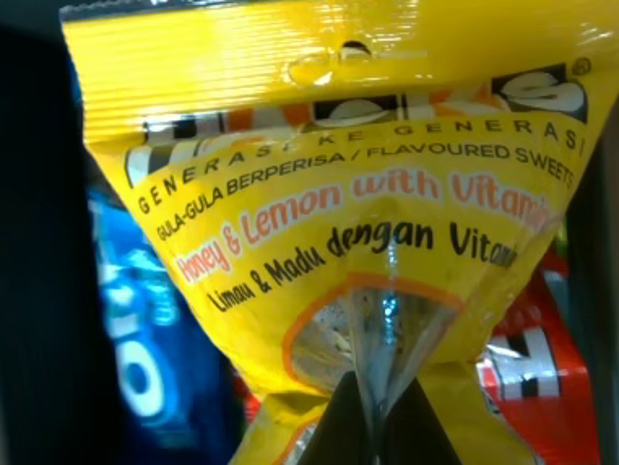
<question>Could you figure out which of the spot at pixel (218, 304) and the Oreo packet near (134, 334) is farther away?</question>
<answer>The Oreo packet near (134, 334)</answer>
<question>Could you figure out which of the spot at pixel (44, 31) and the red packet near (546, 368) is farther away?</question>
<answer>The spot at pixel (44, 31)</answer>
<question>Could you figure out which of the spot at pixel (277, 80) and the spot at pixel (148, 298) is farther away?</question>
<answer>The spot at pixel (148, 298)</answer>
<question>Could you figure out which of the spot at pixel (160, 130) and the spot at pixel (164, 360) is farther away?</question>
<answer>The spot at pixel (164, 360)</answer>
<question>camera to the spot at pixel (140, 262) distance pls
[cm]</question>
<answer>20.8 centimetres</answer>
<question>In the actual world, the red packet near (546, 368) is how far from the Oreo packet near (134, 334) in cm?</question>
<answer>15.0 centimetres</answer>
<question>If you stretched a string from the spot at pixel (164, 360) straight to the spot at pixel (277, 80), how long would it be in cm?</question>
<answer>13.4 centimetres</answer>
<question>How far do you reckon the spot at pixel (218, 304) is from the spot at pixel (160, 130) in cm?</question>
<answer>4.1 centimetres</answer>
